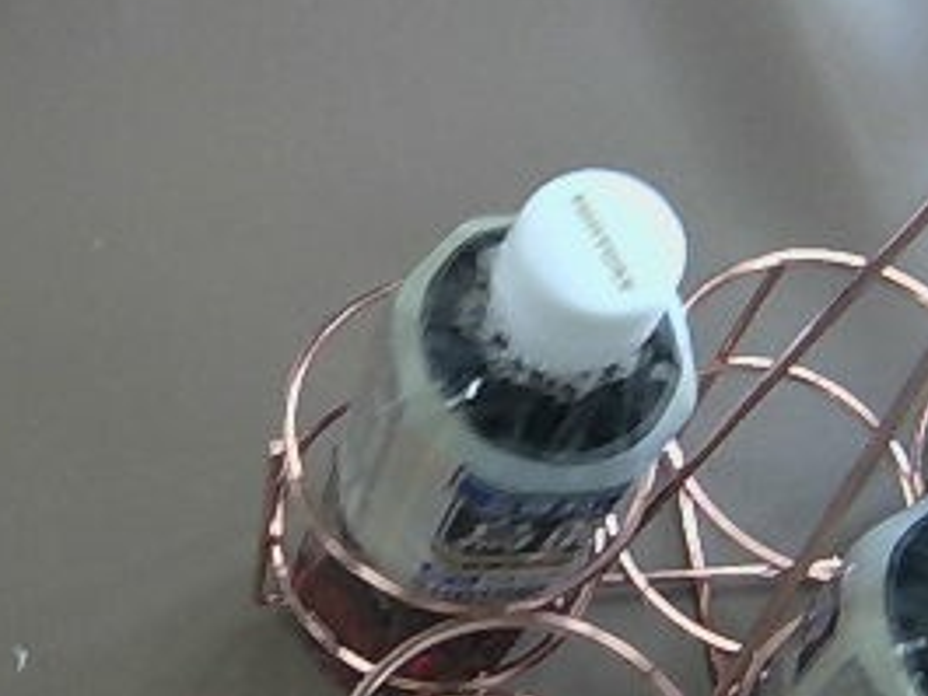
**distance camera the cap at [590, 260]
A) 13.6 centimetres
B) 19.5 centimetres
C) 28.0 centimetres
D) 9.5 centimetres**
C

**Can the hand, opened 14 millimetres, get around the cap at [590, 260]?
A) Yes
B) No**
B

